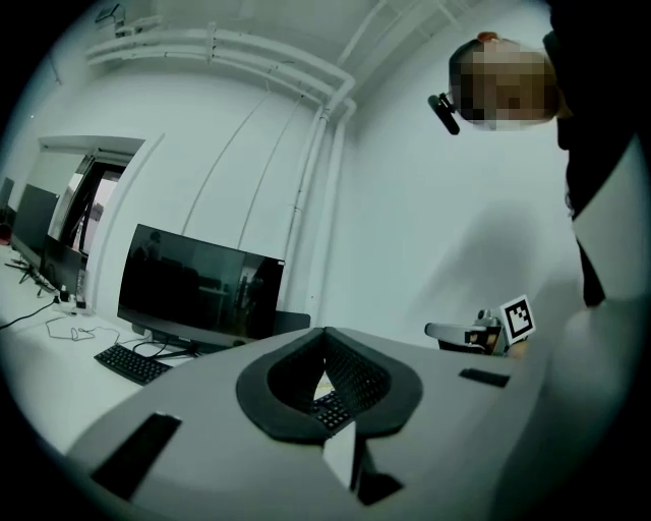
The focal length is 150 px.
Q: Guess how far point (x=329, y=224) is from the lens.
(A) 75 inches
(B) 158 inches
(C) 335 inches
(D) 35 inches
A: (D) 35 inches
Q: Of point (x=365, y=271) and point (x=402, y=229), which has the smaller depth?
(A) point (x=402, y=229)
(B) point (x=365, y=271)
A: (A) point (x=402, y=229)
Q: is point (x=365, y=177) behind point (x=437, y=250) depth-wise
(A) No
(B) Yes
A: (B) Yes
